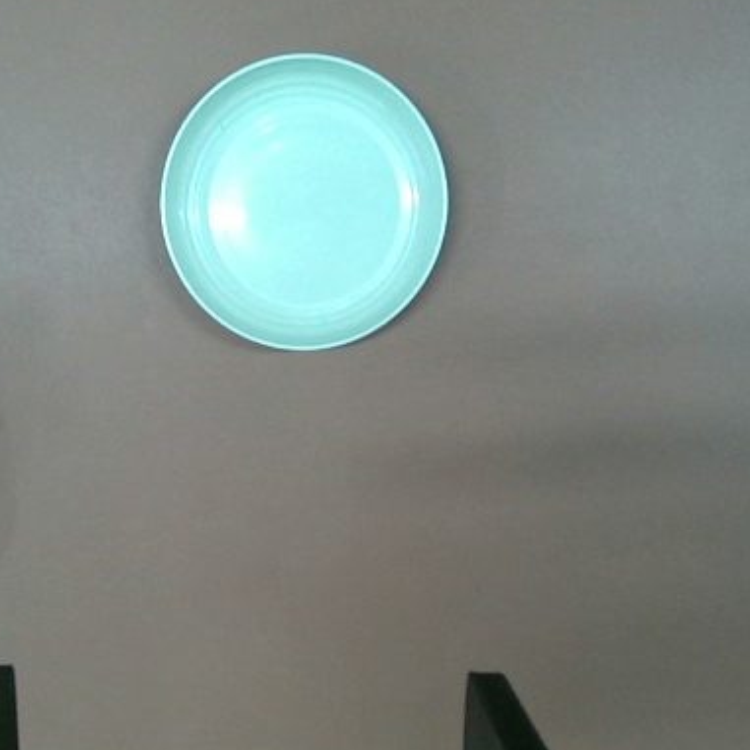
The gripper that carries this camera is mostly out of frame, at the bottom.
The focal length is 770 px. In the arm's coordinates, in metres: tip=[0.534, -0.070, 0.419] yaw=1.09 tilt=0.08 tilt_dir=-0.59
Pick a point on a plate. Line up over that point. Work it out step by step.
Plate: pixel (304, 182)
Going straight down, the gripper lands at: (281, 418)
Offset right in the picture ≈ 0.021 m
Offset up in the picture ≈ 0.171 m
Picture right, in the arm's axes = (cos(yaw), sin(yaw)) = (cos(1.09), sin(1.09)) = (0.462, 0.887)
Picture up, in the arm's axes = (-sin(yaw), cos(yaw)) = (-0.887, 0.462)
Move = offset right × picture right + offset up × picture up = 0.021 × (0.462, 0.887) + 0.171 × (-0.887, 0.462) = (-0.142, 0.098) m
New position = tip + move = (0.534, -0.070) + (-0.142, 0.098) = (0.392, 0.028) m
Distance to move = √((-0.142)² + 0.098²) = 0.173 m
Already lined up (within 0.02 m)? 0.173 ≥ 0.02, so no
